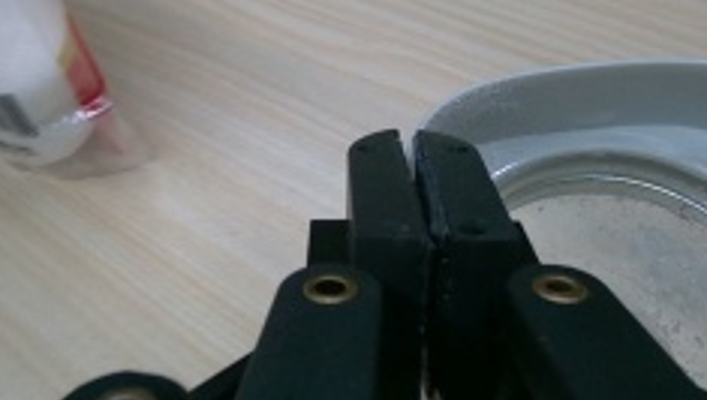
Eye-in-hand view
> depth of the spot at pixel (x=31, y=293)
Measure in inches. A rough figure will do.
9 in
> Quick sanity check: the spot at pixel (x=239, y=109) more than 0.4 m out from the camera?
No
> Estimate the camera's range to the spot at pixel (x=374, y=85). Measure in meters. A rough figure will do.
0.26 m
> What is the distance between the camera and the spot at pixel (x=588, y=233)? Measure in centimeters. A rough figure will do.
17 cm
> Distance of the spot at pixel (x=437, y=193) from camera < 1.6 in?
No
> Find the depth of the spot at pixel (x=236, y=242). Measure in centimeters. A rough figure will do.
23 cm
